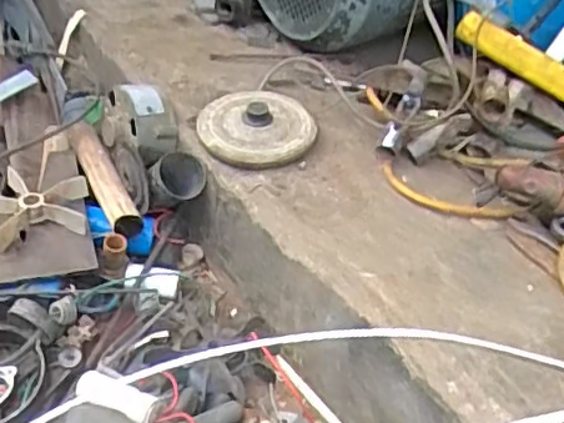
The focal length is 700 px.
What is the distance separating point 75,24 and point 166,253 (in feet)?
1.848

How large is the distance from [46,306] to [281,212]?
276 millimetres

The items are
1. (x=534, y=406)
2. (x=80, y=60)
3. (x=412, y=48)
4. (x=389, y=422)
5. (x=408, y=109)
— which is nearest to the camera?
(x=534, y=406)

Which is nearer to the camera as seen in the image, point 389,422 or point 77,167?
point 389,422

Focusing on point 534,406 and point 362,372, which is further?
point 362,372

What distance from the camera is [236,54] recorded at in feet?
3.365

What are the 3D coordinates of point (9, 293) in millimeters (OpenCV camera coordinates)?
(-297, 90, 746)

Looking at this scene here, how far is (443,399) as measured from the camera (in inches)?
23.13

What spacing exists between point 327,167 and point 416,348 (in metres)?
0.284

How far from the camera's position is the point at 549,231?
0.739 metres

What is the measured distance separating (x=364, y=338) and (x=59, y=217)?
1.350ft

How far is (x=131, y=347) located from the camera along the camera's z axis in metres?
0.780

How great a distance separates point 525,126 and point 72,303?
0.598 m

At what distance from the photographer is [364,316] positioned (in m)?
0.655

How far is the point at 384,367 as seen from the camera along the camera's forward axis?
652mm

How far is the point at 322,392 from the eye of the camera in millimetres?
763

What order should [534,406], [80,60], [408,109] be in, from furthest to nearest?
[80,60], [408,109], [534,406]

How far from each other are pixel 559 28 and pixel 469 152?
18.9cm

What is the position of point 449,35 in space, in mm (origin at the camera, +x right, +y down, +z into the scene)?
(208, -219, 889)

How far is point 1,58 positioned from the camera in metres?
1.193

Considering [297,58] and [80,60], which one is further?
[80,60]

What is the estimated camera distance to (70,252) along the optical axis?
2.653ft

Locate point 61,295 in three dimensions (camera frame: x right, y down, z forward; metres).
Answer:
(-0.244, 0.092, 0.761)
